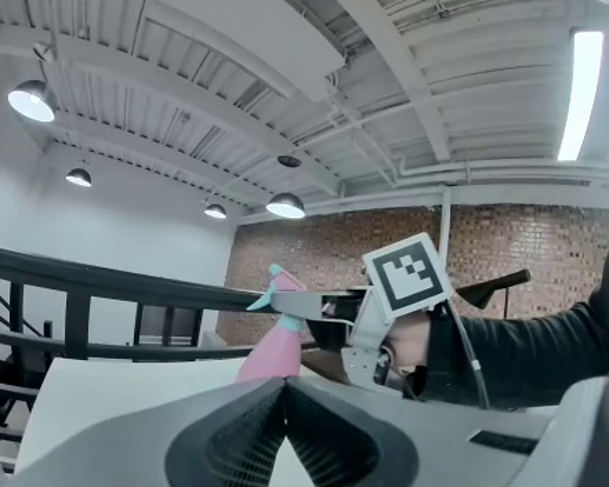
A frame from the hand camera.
Find the bottle. Give the pixel, then the depth in metres.
Answer: (x=272, y=344), 0.25m
Checking: how far is the spot at (x=211, y=301) from my camera right now? Answer in metres.
Answer: The depth is 0.66m.
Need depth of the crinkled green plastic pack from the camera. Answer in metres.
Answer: I can't see the crinkled green plastic pack here.
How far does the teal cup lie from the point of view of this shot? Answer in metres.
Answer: There isn't a teal cup in this view.
